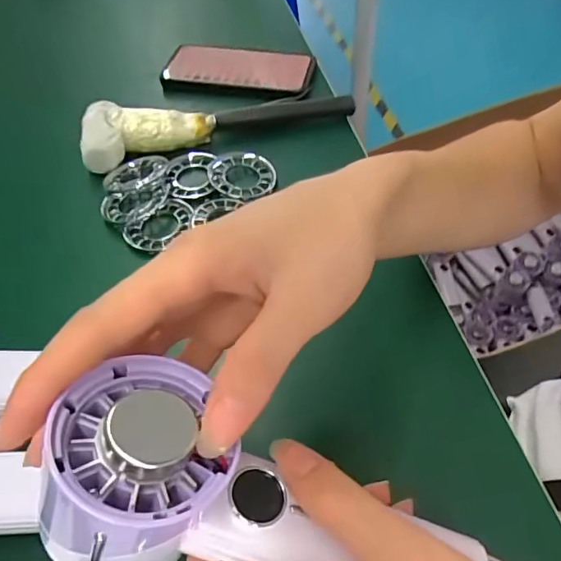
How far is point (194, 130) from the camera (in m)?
0.422
